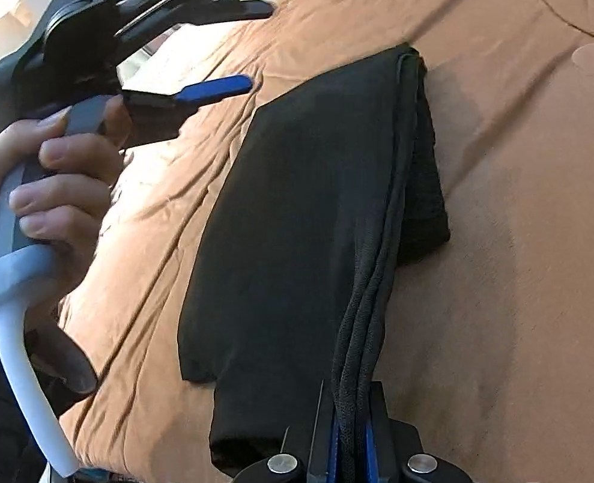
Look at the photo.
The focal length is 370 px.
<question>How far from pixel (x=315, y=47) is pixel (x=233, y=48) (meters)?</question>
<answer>0.352 m</answer>
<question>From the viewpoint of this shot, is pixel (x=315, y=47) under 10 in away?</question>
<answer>no</answer>
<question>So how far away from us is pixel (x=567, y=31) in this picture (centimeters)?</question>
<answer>Approximately 19.9 cm.</answer>
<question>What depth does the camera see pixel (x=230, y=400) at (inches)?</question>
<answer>Approximately 7.1 in.</answer>
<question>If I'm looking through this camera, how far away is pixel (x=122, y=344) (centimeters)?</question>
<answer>Its depth is about 37.1 cm.</answer>
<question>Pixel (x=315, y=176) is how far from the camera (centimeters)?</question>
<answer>22.0 cm.</answer>
